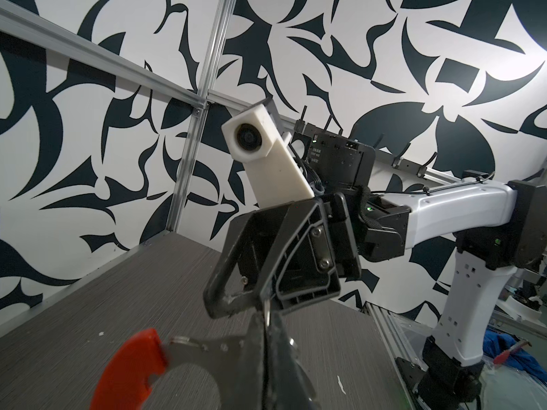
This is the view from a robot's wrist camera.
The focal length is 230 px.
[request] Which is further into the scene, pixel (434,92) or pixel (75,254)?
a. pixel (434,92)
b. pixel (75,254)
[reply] a
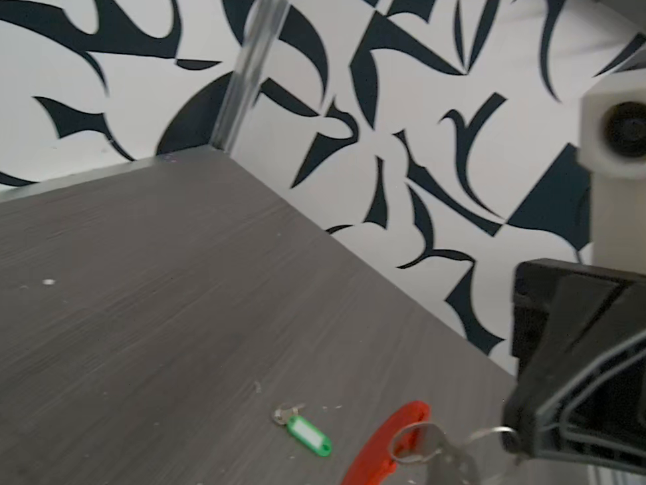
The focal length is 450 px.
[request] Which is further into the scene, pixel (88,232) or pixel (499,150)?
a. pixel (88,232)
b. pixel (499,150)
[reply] b
